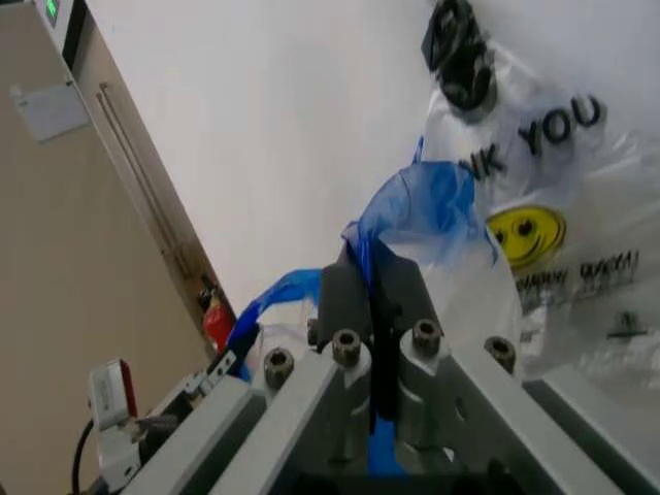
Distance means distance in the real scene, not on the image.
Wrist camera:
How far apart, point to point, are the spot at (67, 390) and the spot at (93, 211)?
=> 0.7 m
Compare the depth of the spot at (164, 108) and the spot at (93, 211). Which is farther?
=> The spot at (93, 211)
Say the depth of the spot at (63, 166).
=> 1.8 m
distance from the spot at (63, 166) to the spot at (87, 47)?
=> 2.0 m
